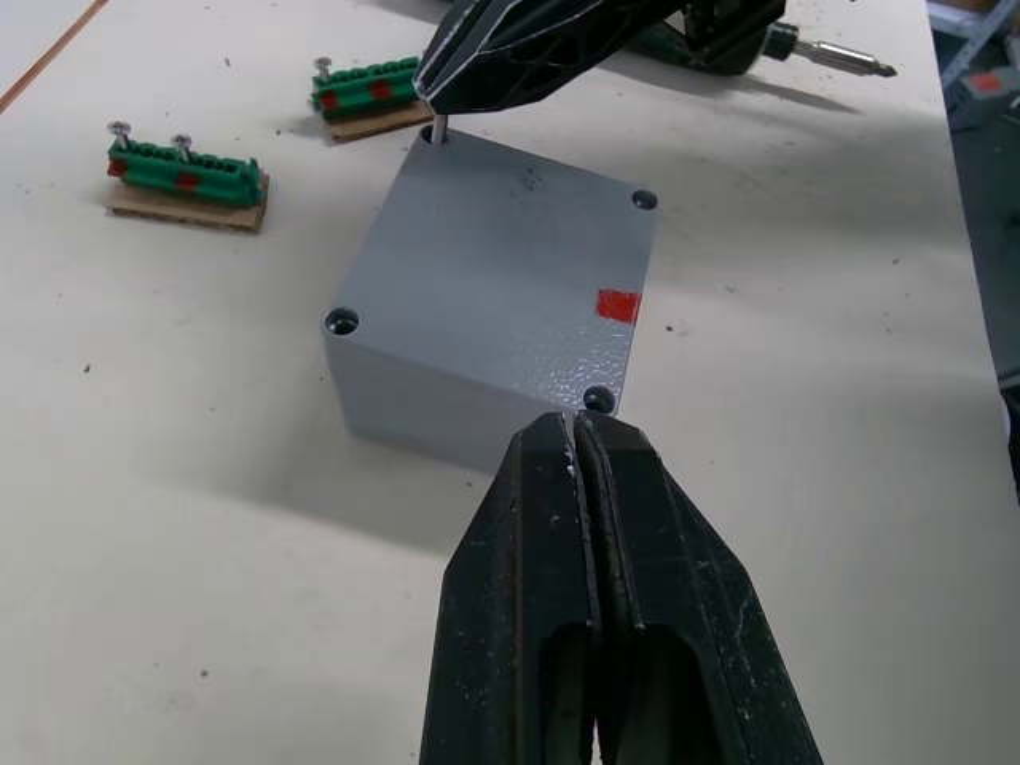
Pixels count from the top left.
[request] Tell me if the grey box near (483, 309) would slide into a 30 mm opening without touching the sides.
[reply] no
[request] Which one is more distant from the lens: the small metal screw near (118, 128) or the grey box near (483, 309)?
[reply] the small metal screw
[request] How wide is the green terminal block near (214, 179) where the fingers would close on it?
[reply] 1.5 cm
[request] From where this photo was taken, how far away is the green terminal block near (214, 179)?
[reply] 21.2 cm
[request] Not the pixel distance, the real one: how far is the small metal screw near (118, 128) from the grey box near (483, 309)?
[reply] 14.6 cm
